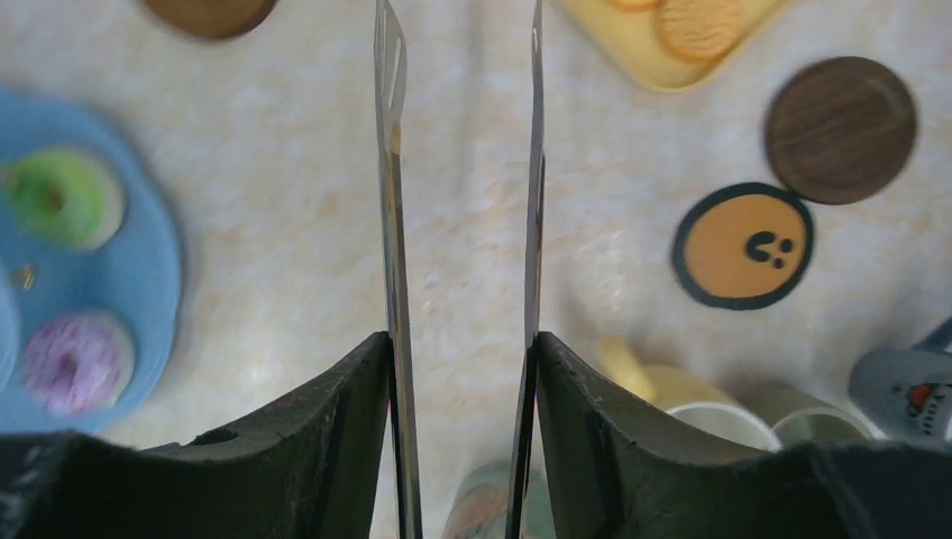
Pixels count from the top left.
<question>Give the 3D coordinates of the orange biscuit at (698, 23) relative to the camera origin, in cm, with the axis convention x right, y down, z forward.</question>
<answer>(13.5, -15.2, 29.2)</answer>
